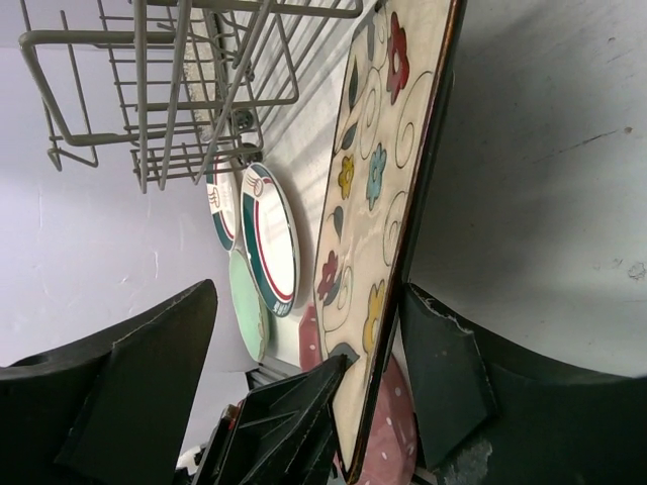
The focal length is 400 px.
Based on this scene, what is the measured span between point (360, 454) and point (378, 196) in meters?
0.111

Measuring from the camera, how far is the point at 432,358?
10.7cm

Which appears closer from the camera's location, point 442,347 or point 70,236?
point 442,347

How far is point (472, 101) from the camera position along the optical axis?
211 mm

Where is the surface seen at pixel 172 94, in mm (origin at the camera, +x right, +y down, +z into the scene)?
(-98, -100, 256)

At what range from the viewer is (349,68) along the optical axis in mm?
276

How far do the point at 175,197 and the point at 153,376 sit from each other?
81.4cm

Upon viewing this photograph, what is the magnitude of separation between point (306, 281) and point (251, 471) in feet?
0.907

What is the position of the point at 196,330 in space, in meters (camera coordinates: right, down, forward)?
(-0.041, 0.026, 0.126)

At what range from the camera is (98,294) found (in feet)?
2.520

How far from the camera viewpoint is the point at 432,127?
128 millimetres

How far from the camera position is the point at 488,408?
0.231 ft

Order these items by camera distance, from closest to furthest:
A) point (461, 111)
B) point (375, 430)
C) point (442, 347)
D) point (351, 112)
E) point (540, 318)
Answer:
point (442, 347) → point (540, 318) → point (461, 111) → point (351, 112) → point (375, 430)

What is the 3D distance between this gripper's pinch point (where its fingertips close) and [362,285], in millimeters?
54

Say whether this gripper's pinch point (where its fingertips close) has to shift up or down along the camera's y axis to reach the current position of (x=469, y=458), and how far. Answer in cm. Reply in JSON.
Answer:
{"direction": "down", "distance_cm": 2.7}

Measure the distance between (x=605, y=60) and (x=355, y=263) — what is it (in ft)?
0.451

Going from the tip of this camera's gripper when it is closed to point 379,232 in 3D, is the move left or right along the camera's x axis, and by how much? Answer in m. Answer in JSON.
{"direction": "right", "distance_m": 0.031}

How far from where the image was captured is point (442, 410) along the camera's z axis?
98 mm

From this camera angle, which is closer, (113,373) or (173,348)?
(113,373)

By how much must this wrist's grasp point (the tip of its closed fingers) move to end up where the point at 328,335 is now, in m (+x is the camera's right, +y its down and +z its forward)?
(0.009, 0.039, 0.103)

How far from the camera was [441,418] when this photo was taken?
0.323 feet

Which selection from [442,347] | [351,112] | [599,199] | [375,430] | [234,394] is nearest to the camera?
[442,347]

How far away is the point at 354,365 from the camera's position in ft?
0.656

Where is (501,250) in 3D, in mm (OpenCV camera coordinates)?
(95, 1, 211)

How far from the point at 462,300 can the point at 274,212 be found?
32.1 cm

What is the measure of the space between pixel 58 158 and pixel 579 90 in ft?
1.573

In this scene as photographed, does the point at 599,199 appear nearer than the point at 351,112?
Yes
